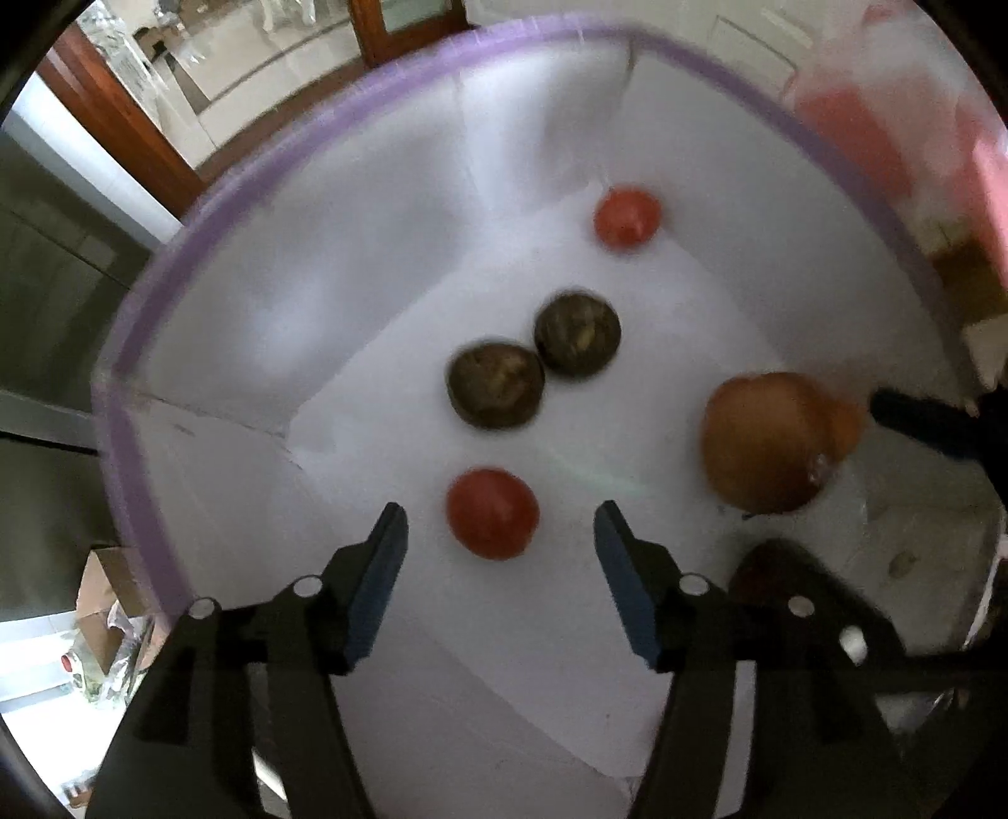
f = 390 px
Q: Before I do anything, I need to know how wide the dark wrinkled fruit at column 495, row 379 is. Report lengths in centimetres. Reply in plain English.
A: 4.3 centimetres wide.
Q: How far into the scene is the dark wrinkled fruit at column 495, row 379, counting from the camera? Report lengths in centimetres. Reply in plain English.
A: 16.6 centimetres.
